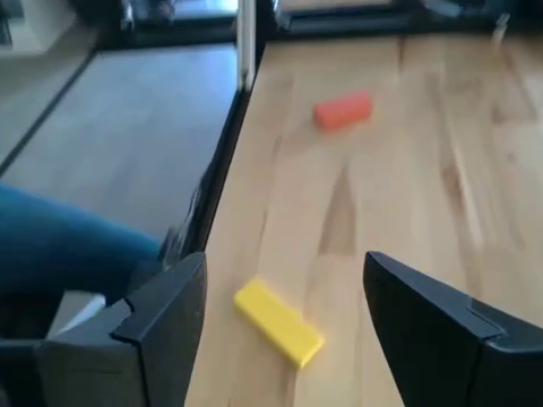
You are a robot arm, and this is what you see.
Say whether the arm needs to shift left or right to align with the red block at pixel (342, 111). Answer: Right
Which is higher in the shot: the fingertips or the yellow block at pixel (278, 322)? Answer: The fingertips
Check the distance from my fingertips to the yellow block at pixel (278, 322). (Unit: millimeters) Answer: 169 millimetres
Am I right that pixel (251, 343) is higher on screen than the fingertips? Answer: No
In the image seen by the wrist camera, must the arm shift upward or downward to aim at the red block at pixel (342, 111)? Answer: Up
